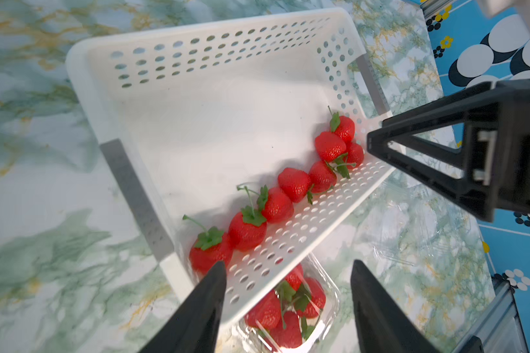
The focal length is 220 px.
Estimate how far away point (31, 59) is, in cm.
18.9
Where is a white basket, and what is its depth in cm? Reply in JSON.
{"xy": [219, 115], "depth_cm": 26.5}
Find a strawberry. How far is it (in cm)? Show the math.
Position in the image: (212, 248)
Edge pixels: (193, 245), (230, 239)
Span in the image = sqrt((230 - 193)^2 + (245 - 239)^2) = 37 px
Physical span: about 3.6 cm
Depth = focal length * physical span / span in the image = 220 * 3.6 / 37 = 21.4 cm
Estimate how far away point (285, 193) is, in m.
0.271
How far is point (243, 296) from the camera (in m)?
0.175
